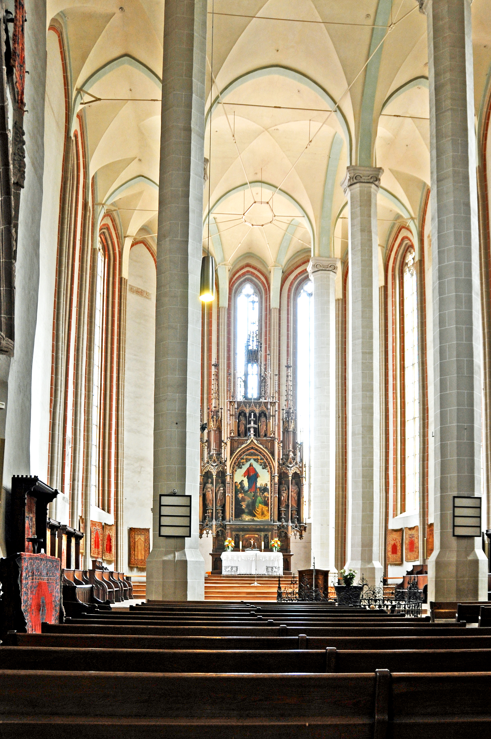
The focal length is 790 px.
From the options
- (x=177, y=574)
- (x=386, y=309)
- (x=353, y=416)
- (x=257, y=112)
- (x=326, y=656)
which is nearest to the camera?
(x=326, y=656)

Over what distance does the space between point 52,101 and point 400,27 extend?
25.9ft

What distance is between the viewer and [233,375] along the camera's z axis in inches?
1216

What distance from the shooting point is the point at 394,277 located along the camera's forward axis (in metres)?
27.1

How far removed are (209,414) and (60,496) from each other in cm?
1140

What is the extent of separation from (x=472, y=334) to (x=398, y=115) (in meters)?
10.4

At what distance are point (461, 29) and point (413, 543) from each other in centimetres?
1486

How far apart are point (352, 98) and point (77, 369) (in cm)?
978

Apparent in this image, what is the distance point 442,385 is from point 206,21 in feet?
25.7

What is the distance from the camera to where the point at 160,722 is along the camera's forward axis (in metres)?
1.97

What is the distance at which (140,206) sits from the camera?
86.7 feet

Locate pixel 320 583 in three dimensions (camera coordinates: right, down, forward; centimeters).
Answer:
(149, 423, 1571)

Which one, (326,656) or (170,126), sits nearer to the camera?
(326,656)

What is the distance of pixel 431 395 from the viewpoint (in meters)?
16.8

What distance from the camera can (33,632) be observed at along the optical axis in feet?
11.5

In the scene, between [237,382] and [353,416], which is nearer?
[353,416]

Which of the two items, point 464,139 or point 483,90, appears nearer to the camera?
point 464,139

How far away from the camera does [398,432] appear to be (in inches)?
1007

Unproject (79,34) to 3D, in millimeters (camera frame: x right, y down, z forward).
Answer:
(-3703, -7499, 17799)

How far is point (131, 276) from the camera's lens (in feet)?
94.0

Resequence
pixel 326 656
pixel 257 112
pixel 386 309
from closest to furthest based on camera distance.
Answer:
pixel 326 656 → pixel 257 112 → pixel 386 309

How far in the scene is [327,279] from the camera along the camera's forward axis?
23832 mm

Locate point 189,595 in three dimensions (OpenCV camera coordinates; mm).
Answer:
(-892, 3575, 12588)
